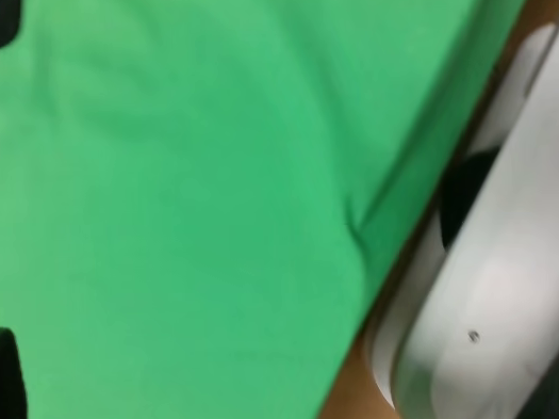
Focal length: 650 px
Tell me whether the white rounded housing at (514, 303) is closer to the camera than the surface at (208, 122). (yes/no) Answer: No
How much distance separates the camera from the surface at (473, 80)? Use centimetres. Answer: 42.9 centimetres
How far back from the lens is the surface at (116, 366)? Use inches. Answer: 14.8 inches
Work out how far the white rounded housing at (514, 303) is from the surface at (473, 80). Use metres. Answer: 0.223 metres
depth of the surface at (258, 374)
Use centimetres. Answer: 37.3 centimetres
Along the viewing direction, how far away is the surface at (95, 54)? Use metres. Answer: 0.388 metres
